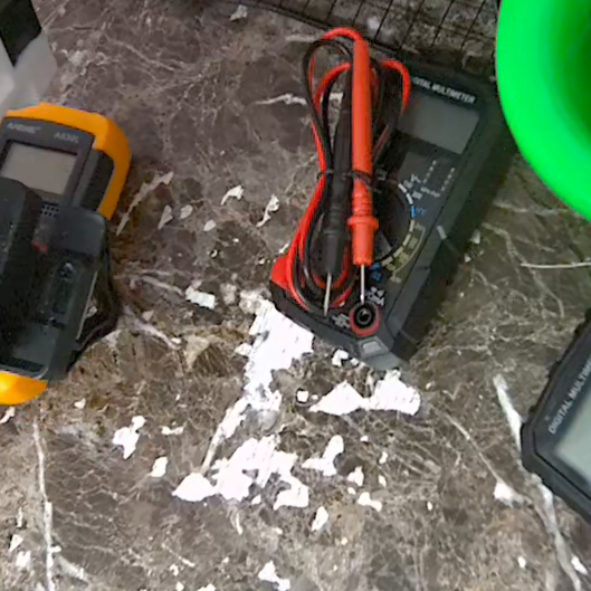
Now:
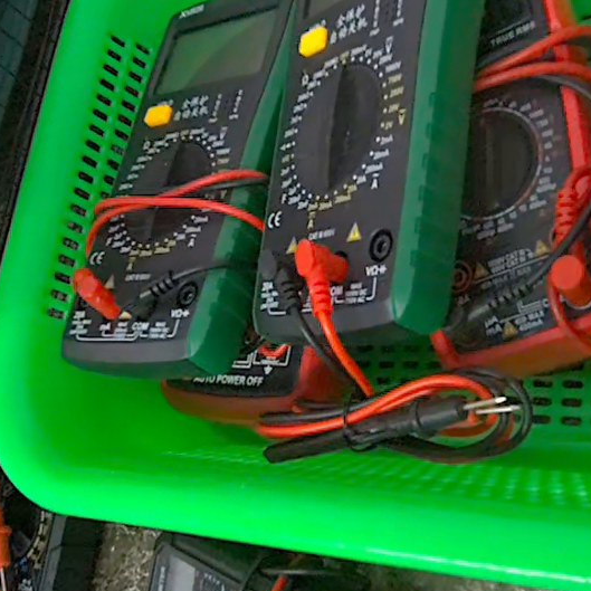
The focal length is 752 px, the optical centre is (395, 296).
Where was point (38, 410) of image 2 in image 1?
[569, 95]
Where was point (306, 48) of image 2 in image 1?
out of view
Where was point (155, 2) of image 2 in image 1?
out of view
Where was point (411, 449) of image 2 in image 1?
out of view
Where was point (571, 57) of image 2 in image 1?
out of view
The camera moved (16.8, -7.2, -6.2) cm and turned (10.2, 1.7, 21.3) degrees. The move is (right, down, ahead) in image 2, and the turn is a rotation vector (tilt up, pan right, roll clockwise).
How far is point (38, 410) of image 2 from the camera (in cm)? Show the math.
Same point in image 1: (569, 95)
Lens distortion: small, but non-square pixels can throw off triangulation
Depth by eye ≈ 29.3 cm
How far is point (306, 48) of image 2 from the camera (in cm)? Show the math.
Same point in image 1: out of view, so can't triangulate
Depth by eye ≈ 28.1 cm
